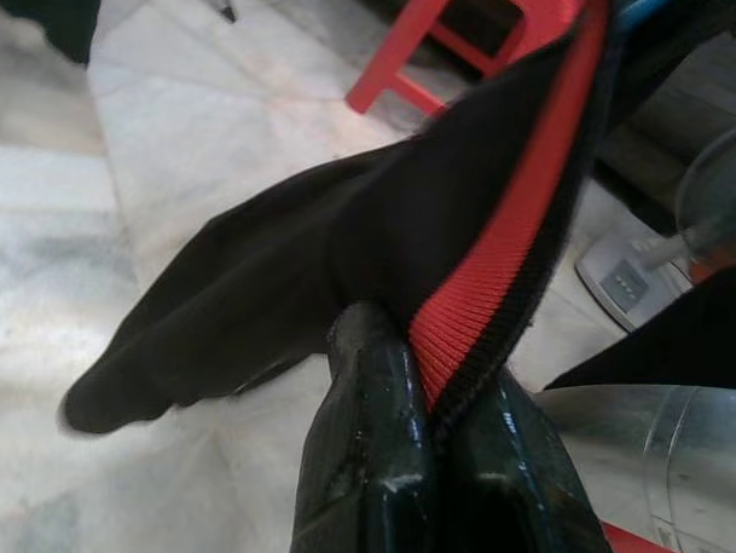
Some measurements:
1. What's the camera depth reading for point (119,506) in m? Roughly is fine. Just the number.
0.59
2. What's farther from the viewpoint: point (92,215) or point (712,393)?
point (92,215)
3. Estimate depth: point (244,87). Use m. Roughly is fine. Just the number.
1.01
